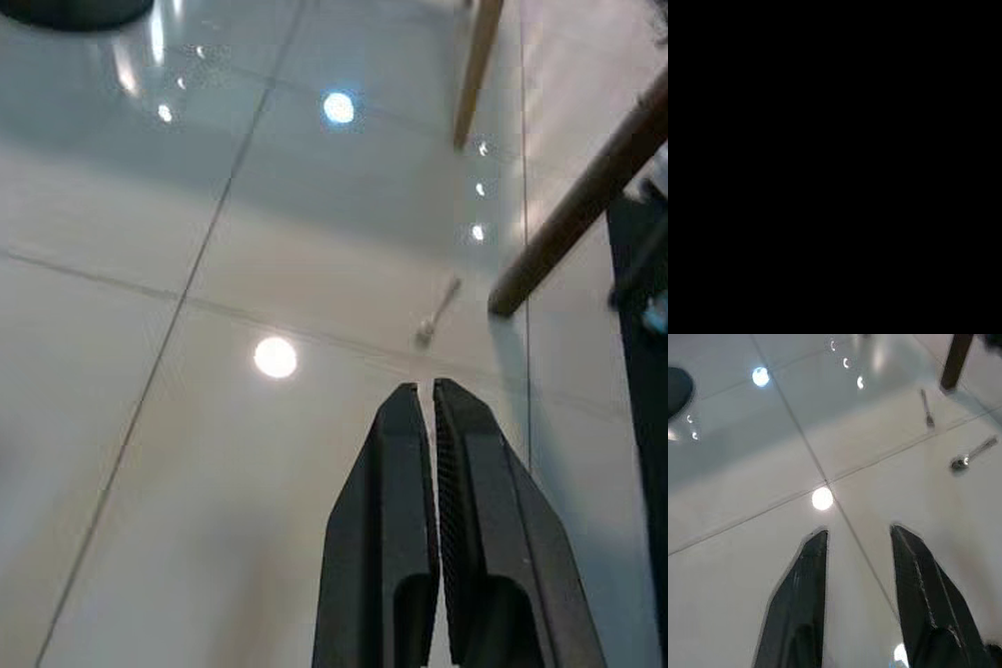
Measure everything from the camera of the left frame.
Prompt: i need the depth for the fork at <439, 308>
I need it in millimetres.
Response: It's roughly 919 millimetres from the lens.

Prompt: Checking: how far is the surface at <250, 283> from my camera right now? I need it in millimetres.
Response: I'd estimate 873 millimetres.

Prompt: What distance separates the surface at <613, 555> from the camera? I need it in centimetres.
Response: It's about 78.3 centimetres away.

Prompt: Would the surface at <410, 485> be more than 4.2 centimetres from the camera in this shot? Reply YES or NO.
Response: YES.

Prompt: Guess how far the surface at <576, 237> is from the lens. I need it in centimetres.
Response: Roughly 74.7 centimetres from the viewpoint.

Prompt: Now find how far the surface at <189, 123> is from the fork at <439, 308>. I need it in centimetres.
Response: Just about 54.9 centimetres.

